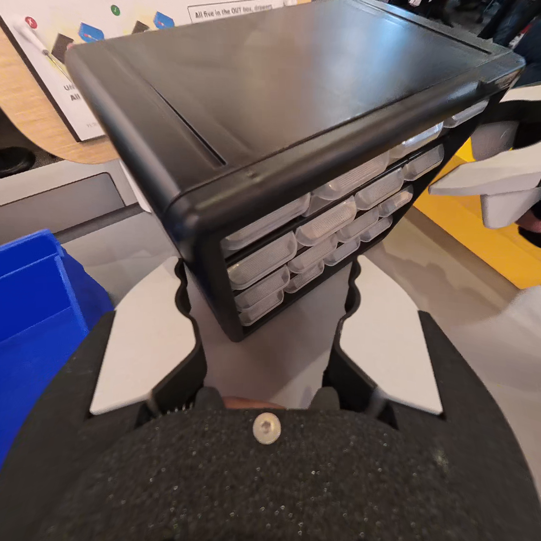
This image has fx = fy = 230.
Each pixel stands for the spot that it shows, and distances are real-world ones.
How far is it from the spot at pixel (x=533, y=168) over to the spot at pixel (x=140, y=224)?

approx 40.5 cm

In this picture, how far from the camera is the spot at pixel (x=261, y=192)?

Looks like 8.8 cm.

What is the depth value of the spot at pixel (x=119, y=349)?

Somewhere near 7.1 cm.

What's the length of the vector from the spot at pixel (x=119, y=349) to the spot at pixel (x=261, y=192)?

It comes to 7.2 cm.

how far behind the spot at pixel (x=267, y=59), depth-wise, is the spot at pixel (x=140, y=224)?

Estimated 20.4 cm.

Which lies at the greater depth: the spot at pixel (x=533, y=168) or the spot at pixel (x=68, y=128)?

The spot at pixel (x=68, y=128), I'd say.

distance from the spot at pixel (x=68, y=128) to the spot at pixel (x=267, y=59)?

That's roughly 19.9 cm.

